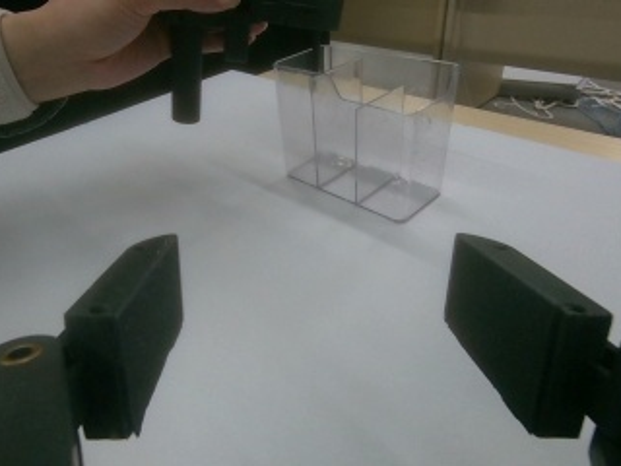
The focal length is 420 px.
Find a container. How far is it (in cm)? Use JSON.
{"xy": [365, 125], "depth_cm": 29.1}
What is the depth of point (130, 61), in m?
0.306
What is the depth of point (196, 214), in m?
0.356
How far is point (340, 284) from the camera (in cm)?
27.3
